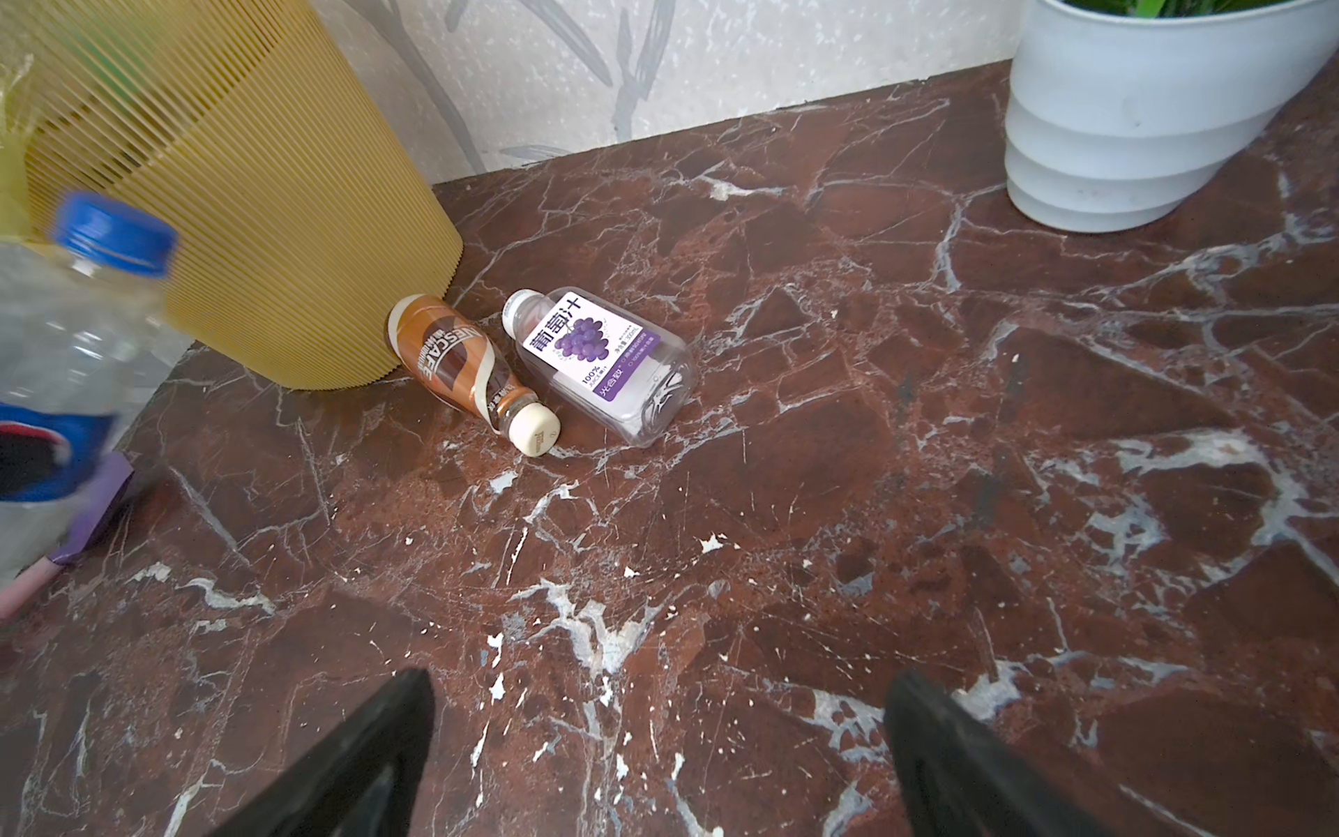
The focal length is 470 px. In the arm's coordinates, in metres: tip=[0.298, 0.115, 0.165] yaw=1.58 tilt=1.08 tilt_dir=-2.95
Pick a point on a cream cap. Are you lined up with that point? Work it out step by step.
Cream cap: at (533, 430)
Going straight down, the gripper lands at: (756, 726)
Gap right in the picture: about -0.119 m
Gap up in the picture: about 0.155 m
Picture right, in the arm's axes = (cos(yaw), sin(yaw)) = (cos(1.58), sin(1.58)) = (-0.009, 1.000)
Picture up, in the arm's axes = (-sin(yaw), cos(yaw)) = (-1.000, -0.009)
Move = gap right * picture right + gap up * picture up = -0.119 * (-0.009, 1.000) + 0.155 * (-1.000, -0.009) = (-0.154, -0.120) m
New position = tip + move = (0.298, 0.115) + (-0.154, -0.120) = (0.144, -0.005) m
Length of the move = sqrt((-0.154)^2 + (-0.120)^2) = 0.195 m
Lined up (within 0.02 m)? 0.195 >= 0.02, so no
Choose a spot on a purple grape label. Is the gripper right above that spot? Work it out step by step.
Purple grape label: at (602, 363)
Going straight down, the gripper lands at: (756, 726)
Gap right in the picture: about -0.067 m
Gap up in the picture: about 0.186 m
Picture right, in the arm's axes = (cos(yaw), sin(yaw)) = (cos(1.58), sin(1.58)) = (-0.009, 1.000)
Picture up, in the arm's axes = (-sin(yaw), cos(yaw)) = (-1.000, -0.009)
Move = gap right * picture right + gap up * picture up = -0.067 * (-0.009, 1.000) + 0.186 * (-1.000, -0.009) = (-0.185, -0.069) m
New position = tip + move = (0.298, 0.115) + (-0.185, -0.069) = (0.113, 0.046) m
Length of the move = sqrt((-0.185)^2 + (-0.069)^2) = 0.197 m
Lined up (within 0.02 m)? 0.197 >= 0.02, so no
